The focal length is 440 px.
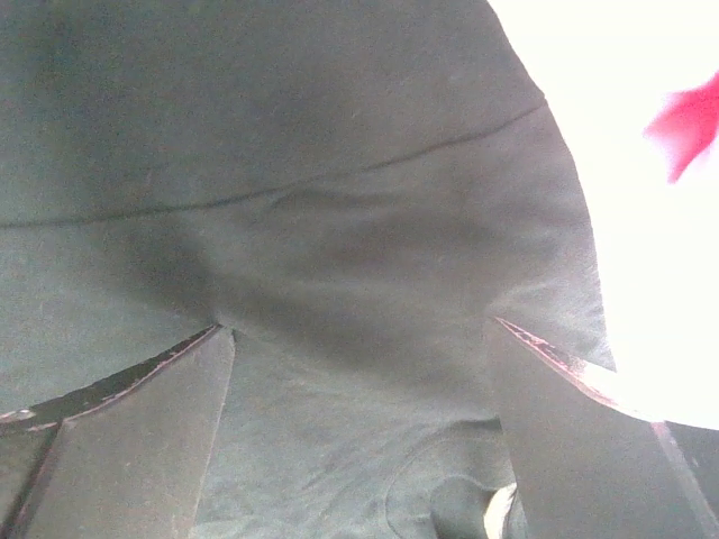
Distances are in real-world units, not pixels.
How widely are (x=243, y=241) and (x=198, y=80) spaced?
0.153 ft

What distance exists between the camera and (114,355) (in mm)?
156

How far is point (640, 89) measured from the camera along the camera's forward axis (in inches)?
4.66

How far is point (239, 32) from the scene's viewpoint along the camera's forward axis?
0.335ft

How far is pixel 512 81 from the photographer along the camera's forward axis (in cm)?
11.3

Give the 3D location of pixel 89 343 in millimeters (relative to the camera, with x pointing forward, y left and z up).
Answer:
(152, 92, -25)

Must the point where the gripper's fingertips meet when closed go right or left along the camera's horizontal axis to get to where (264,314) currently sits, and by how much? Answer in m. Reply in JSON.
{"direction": "left", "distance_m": 0.030}

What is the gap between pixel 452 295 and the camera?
15.7cm

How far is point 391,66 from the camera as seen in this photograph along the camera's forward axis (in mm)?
109

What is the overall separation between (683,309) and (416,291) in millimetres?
114

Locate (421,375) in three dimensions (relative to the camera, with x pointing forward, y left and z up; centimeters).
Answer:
(18.1, -2.7, -4.3)

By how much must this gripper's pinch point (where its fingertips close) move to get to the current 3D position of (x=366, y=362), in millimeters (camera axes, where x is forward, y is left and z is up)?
(23, -5, -18)

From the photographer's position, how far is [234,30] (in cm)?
10.2

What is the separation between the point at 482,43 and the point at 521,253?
68 mm

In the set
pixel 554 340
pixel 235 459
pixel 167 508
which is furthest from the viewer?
pixel 235 459

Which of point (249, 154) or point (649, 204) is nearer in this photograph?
point (249, 154)

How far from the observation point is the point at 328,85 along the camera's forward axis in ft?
0.36

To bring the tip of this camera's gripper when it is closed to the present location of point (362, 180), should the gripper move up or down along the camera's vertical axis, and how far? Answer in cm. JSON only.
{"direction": "up", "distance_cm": 4.3}

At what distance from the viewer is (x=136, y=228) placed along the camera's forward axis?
0.422 feet

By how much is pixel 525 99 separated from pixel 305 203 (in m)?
0.07

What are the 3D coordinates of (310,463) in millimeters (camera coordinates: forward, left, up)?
(211, 22, -93)

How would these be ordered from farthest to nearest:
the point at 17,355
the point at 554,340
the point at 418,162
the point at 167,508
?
the point at 554,340 > the point at 17,355 > the point at 418,162 > the point at 167,508

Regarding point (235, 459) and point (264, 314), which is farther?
point (235, 459)

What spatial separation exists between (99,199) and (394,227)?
0.277ft

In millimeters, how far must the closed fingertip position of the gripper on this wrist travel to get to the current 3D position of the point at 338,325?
11

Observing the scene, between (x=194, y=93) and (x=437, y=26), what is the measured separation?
0.199 feet

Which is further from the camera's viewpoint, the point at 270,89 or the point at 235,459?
the point at 235,459
